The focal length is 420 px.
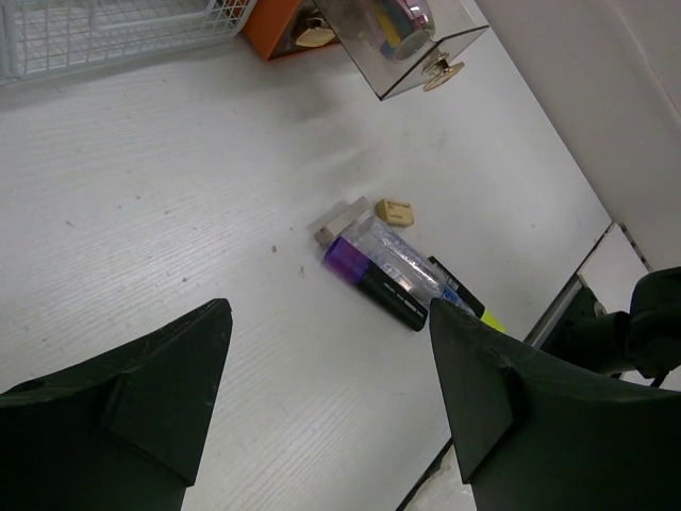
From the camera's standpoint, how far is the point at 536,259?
509 mm

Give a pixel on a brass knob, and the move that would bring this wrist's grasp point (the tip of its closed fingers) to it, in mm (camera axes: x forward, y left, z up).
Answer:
(442,72), offset (172, -82, 163)

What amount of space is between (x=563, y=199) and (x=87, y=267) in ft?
1.961

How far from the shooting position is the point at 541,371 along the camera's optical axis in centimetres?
8.0

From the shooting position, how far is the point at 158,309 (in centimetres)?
25.6

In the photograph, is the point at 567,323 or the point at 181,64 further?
the point at 567,323

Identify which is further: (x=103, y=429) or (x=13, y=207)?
(x=13, y=207)

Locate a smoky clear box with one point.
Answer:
[410,54]

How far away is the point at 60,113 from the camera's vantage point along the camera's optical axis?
26.3 centimetres

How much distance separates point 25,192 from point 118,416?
0.226m

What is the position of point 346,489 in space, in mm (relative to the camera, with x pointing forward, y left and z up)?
(283, -2, -156)

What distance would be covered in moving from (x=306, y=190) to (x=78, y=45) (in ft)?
0.618

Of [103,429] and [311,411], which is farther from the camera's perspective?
[311,411]

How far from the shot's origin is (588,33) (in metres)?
0.601

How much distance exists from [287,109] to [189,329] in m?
0.300

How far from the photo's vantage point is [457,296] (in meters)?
0.374

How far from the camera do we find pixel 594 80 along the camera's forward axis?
0.620m

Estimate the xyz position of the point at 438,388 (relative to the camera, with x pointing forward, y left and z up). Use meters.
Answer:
(0.357, -0.082, -0.109)

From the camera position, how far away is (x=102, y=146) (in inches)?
10.66
